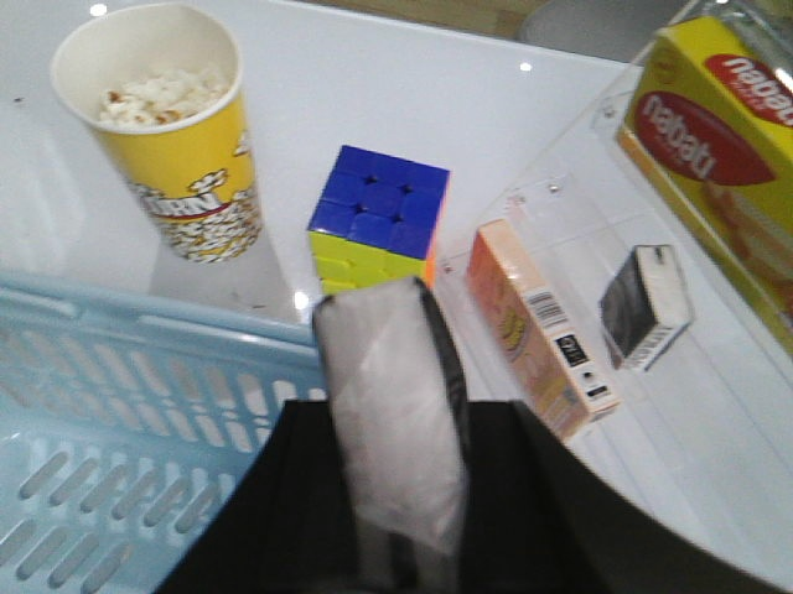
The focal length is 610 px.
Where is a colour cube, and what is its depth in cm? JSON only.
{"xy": [373, 217], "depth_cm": 44.5}
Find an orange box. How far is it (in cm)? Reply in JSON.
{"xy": [539, 322], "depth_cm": 41.2}
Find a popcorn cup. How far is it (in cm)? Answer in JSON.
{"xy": [175, 137], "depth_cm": 37.2}
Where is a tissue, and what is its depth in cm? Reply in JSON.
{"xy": [385, 359], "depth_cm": 10.0}
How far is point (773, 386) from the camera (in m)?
0.50
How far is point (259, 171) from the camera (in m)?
0.58
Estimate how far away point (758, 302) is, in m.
0.35
